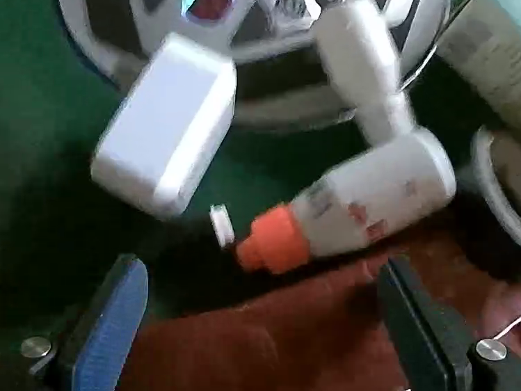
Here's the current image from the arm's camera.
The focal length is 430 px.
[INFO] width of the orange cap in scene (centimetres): 2.3
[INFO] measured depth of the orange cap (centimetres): 13.2
